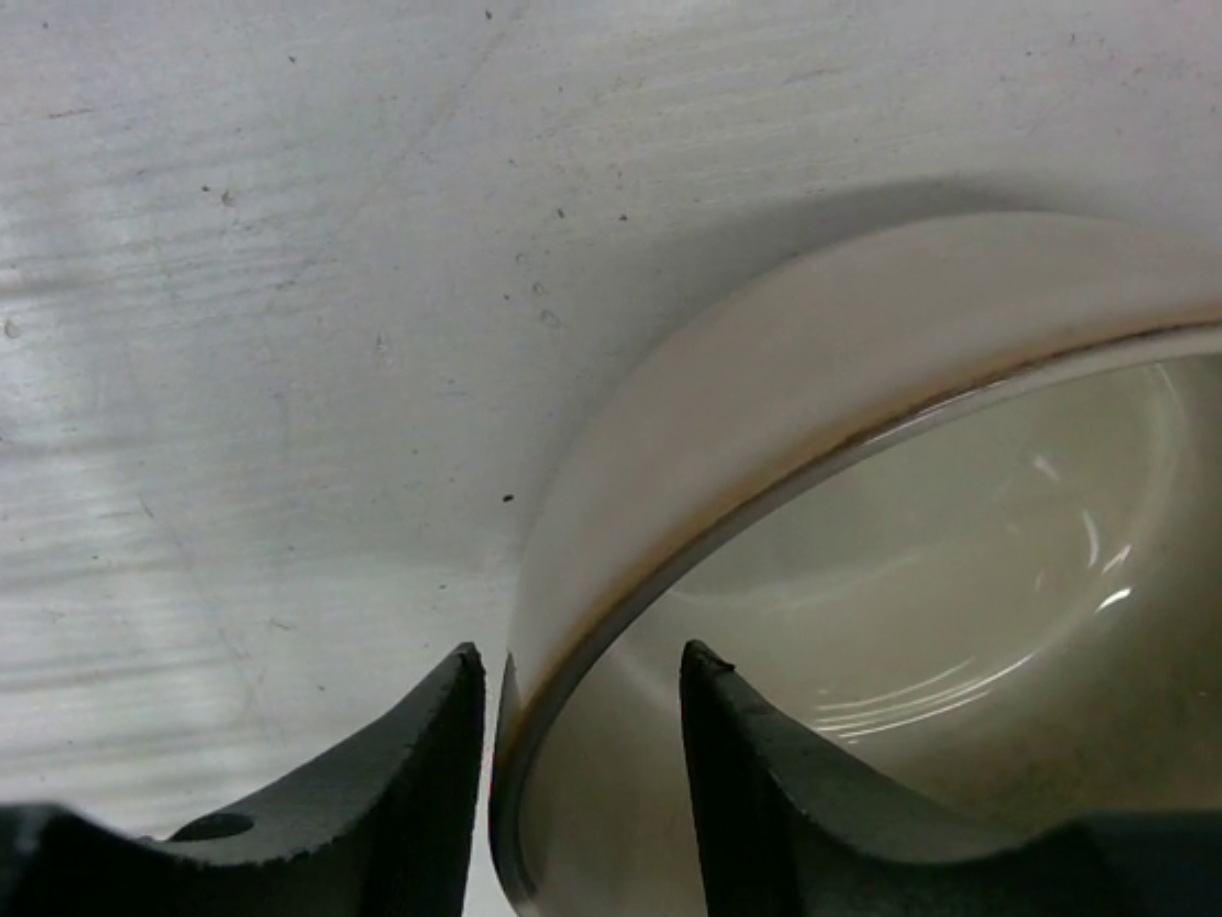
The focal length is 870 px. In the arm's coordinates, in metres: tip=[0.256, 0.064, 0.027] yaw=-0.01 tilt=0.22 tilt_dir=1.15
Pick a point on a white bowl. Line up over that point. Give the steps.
White bowl: at (1018, 605)
Spot straight below the gripper: (576, 564)
Offset right in the image: about 0.089 m
Offset up in the image: about -0.011 m
Image right, in the arm's axes = (cos(yaw), sin(yaw)) = (cos(-0.01), sin(-0.01)) = (1.000, -0.010)
Image up, in the arm's axes = (-sin(yaw), cos(yaw)) = (0.010, 1.000)
Move = offset right * image right + offset up * image up = 0.089 * (1.000, -0.010) + (-0.011) * (0.010, 1.000) = (0.089, -0.012) m
Goal = tip + move = (0.256, 0.064) + (0.089, -0.012) = (0.345, 0.052) m
Distance to move = sqrt(0.089^2 + (-0.012)^2) = 0.090 m
Already lined up (within 0.02 m)? 0.090 >= 0.02, so no
